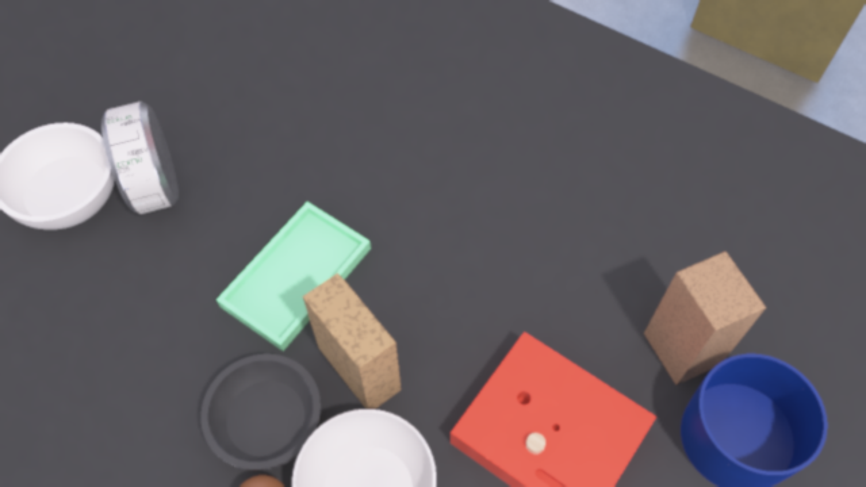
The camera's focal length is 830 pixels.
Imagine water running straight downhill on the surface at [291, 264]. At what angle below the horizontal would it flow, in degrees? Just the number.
0

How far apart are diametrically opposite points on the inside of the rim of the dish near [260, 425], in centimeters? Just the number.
7.4

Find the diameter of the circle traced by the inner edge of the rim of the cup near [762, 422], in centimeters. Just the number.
7.7

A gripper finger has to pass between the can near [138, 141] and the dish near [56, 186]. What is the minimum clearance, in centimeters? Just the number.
0.8

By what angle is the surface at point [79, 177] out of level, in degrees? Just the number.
0

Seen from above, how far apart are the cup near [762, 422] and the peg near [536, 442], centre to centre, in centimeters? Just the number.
14.6

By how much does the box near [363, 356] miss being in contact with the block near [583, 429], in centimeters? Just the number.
5.2

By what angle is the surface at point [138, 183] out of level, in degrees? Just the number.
64

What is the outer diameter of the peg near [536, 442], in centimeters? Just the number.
1.2

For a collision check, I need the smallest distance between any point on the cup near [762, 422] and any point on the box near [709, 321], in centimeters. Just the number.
1.0

